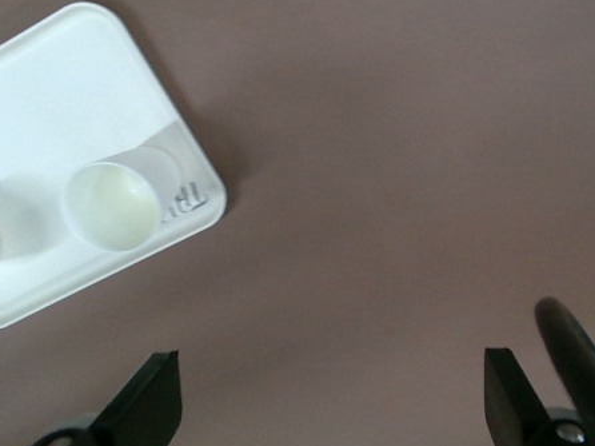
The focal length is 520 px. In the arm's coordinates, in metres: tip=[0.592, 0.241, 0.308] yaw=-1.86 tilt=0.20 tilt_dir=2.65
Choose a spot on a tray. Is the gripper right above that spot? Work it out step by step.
Tray: at (58, 87)
Spot straight below the gripper: (364, 127)
Error right in the picture ≈ -0.270 m
Error up in the picture ≈ 0.038 m
Picture right, in the arm's axes = (cos(yaw), sin(yaw)) = (cos(-1.86), sin(-1.86)) = (-0.285, -0.958)
Picture up, in the arm's axes = (-sin(yaw), cos(yaw)) = (0.958, -0.285)
Move = error right · picture right + error up · picture up = -0.270 · (-0.285, -0.958) + 0.038 · (0.958, -0.285) = (0.113, 0.248) m
Goal = tip + move = (0.592, 0.241) + (0.113, 0.248) = (0.705, 0.489) m
Distance to move = √(0.113² + 0.248²) = 0.273 m
Lined up (within 0.02 m)? 0.273 ≥ 0.02, so no
